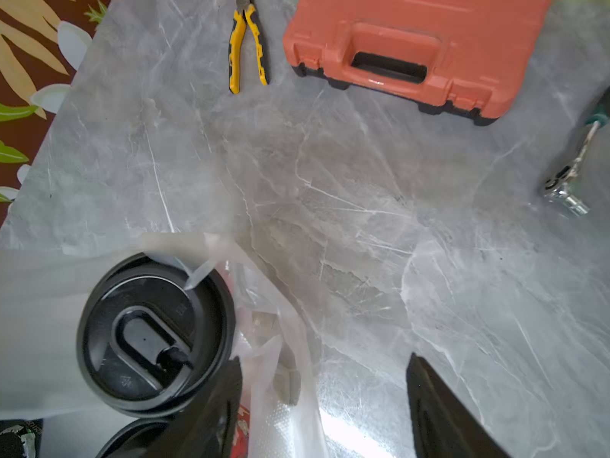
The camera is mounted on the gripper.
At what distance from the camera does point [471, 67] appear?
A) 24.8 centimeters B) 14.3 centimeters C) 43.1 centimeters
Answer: A
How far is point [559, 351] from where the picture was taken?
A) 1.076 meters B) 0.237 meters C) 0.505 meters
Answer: B
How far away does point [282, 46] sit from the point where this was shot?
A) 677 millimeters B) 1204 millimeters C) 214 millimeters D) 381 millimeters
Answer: D
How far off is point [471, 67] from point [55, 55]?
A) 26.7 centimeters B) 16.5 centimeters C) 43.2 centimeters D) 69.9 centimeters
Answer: D
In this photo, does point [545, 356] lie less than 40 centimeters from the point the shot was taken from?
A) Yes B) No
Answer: A
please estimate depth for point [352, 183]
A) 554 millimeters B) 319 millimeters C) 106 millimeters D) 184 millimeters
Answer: B
